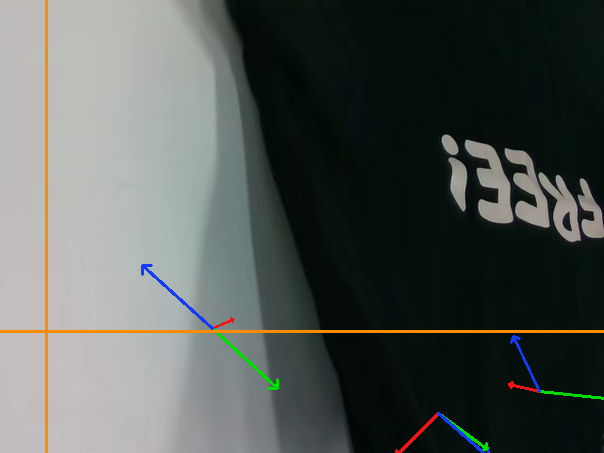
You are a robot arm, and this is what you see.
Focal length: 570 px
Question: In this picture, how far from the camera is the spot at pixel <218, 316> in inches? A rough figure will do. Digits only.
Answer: 8

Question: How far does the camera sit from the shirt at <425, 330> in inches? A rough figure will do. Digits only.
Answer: 11

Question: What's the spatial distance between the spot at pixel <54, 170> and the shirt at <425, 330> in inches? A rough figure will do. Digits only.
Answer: 7

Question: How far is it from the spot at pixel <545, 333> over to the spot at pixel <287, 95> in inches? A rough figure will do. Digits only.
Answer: 8

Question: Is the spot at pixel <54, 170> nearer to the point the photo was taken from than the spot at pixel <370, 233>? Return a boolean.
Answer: True

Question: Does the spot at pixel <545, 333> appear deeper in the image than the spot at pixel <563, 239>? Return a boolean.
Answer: False

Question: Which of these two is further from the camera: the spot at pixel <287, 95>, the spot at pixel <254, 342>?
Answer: spot at pixel <287, 95>

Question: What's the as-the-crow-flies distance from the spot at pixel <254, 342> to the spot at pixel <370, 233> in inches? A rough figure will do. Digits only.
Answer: 3

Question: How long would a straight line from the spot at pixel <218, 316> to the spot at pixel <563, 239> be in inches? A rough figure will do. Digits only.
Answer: 11

